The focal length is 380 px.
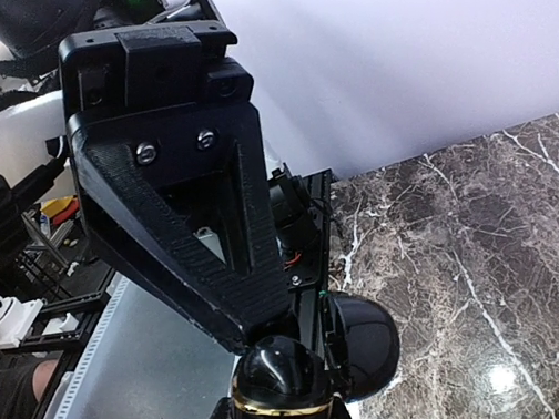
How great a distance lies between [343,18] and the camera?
0.60 meters

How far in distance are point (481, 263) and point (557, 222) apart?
12.5 cm

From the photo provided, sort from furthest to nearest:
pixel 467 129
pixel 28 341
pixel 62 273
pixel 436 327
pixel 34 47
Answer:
pixel 62 273
pixel 28 341
pixel 467 129
pixel 436 327
pixel 34 47

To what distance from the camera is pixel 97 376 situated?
1.905ft

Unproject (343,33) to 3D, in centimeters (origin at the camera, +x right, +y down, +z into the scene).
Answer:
(11.2, -30.8, 61.3)

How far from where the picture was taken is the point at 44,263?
118.00 inches

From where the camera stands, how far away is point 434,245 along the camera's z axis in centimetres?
49.0

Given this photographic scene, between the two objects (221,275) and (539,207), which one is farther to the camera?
(539,207)

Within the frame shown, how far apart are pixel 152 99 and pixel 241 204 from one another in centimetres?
4.7

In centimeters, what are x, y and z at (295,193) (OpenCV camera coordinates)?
(2.2, -2.2, 51.5)

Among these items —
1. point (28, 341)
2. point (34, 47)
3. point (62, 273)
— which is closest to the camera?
point (34, 47)

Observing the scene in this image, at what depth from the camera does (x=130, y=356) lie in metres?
0.59

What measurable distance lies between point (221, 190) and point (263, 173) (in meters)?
0.03

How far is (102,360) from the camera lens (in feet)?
2.00

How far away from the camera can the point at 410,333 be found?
40.3 centimetres

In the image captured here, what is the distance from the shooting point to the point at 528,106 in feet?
2.07

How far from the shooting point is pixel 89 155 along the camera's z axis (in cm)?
10.3

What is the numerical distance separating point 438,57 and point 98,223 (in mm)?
661

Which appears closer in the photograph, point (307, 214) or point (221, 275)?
point (221, 275)

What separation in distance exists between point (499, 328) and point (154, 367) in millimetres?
490

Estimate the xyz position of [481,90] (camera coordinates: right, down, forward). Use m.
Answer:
(0.386, -0.230, 0.632)

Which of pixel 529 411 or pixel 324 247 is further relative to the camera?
pixel 324 247

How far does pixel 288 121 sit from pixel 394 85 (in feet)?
0.70
